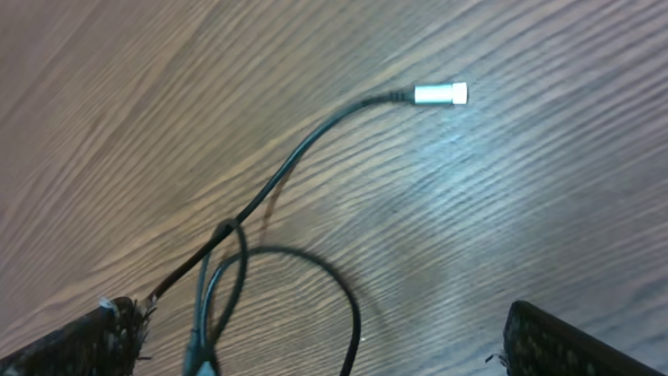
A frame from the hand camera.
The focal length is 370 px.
Q1. Camera-to-point at 203,204 range? (Unit: inches)
A1. 10.8

Q2. Please report the distance between the lens and the point at 62,191. (Unit: inches)
A2. 13.7

Q3. Work out how far the point at 111,122 is from the point at 103,61. (Unit: inches)
A3. 2.3

Q4. Give the 3D distance separating the point at 131,17 and the point at 173,287. (Unit: inches)
A4. 9.2

Q5. Looking at this photo, what's the depth of the point at 47,361? (Unit: inches)
A5. 2.5

Q6. Please tell me the depth of the point at 173,287 as seen from the camera. (Unit: inches)
A6. 11.3

